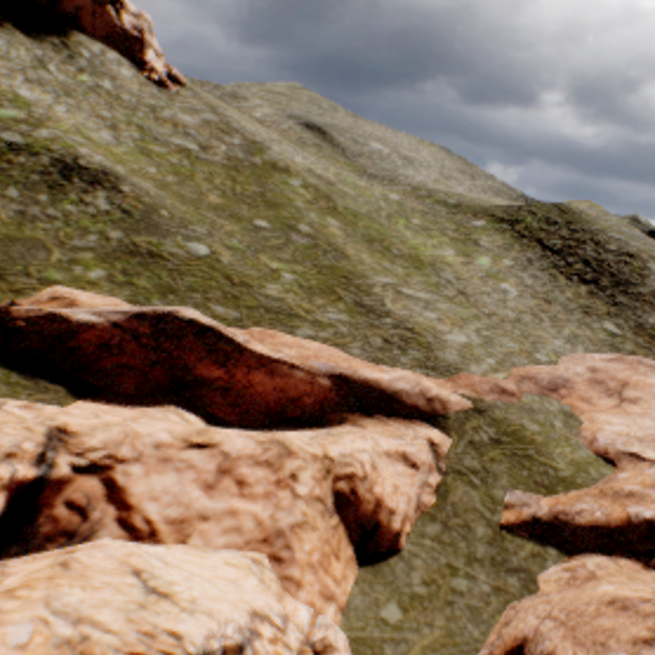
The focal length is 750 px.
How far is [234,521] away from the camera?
74.5 feet

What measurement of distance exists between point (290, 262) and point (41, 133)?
49.3ft

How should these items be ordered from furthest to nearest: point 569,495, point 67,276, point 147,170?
point 147,170, point 67,276, point 569,495

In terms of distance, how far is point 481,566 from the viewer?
83.6ft

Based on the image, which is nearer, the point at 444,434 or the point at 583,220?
the point at 444,434

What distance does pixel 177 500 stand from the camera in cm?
2268

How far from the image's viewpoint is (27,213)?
38.8 metres

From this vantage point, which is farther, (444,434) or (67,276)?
(67,276)

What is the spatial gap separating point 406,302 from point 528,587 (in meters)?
19.7

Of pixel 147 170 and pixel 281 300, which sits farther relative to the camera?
pixel 147 170

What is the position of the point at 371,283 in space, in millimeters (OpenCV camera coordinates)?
(2724, -2441, 42633)

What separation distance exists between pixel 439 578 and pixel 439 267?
27136 mm

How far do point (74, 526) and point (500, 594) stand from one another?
13.0 metres

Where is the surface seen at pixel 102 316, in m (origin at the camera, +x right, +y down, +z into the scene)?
(-8.07, -0.42, 30.93)

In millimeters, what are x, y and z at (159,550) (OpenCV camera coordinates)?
(-3622, 5095, 18579)

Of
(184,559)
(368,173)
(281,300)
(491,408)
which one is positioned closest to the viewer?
(184,559)

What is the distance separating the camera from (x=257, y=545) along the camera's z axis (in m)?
22.4

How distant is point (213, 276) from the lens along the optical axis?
3864 cm

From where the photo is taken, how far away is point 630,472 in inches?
1180

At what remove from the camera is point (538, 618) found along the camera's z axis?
22083 millimetres

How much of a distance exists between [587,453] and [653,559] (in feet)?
23.8

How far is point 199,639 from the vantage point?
14992 millimetres

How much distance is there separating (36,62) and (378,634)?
46057mm
